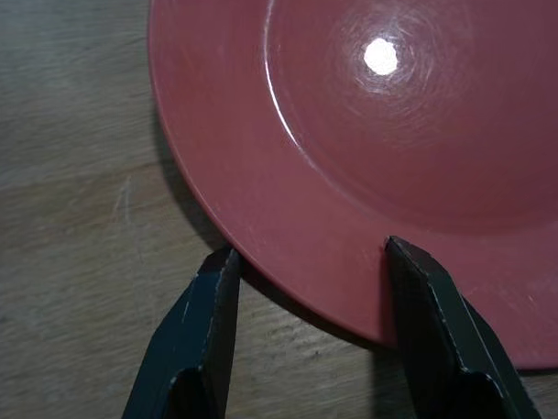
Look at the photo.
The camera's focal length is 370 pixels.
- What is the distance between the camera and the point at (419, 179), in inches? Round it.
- approx. 5 in
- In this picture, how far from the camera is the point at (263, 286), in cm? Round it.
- approx. 11 cm
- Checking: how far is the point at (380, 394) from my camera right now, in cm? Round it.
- approx. 10 cm
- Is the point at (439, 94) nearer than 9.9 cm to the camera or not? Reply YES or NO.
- NO
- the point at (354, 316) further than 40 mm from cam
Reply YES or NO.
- YES
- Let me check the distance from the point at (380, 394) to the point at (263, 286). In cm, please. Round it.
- approx. 4 cm
